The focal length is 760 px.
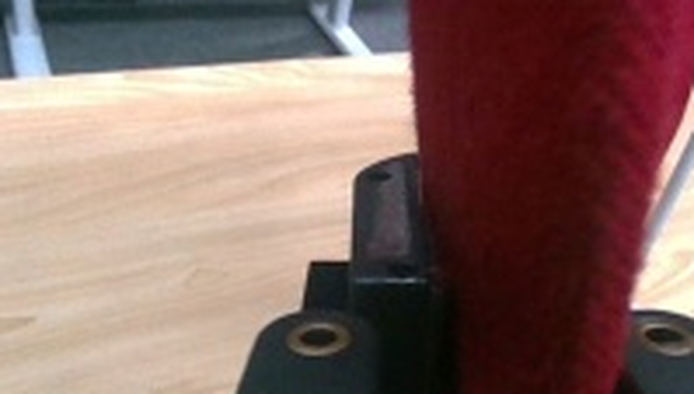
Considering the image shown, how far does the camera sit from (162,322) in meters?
0.321

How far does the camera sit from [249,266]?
35.7cm

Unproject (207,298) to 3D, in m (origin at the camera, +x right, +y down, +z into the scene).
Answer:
(-0.061, 0.045, 0.336)

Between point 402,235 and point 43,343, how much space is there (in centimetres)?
25.3

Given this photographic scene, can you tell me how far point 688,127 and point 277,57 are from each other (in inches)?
51.41

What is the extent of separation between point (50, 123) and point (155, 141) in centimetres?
5.7

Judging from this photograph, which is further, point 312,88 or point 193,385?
point 312,88

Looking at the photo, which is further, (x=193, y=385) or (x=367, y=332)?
(x=193, y=385)

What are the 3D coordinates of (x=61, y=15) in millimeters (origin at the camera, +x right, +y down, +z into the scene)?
(-652, -415, 1755)

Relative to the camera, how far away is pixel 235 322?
0.328m

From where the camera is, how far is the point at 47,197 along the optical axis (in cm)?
37.1

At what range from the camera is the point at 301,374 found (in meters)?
0.068

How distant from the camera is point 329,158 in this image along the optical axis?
0.441 metres

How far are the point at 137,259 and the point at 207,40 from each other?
1.503m

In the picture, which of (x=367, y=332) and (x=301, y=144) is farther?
(x=301, y=144)

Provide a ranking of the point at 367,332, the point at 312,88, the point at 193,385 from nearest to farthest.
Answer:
the point at 367,332 → the point at 193,385 → the point at 312,88

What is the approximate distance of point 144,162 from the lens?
40.6cm

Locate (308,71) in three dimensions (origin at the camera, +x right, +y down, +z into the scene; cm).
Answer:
(-2.5, -8.6, 51.9)

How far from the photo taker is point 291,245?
14.70 inches

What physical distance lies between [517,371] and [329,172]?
0.360 meters

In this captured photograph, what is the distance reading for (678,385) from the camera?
67 mm

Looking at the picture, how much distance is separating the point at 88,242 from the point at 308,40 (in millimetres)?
1574

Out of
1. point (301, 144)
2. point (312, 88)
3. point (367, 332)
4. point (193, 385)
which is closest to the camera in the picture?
point (367, 332)
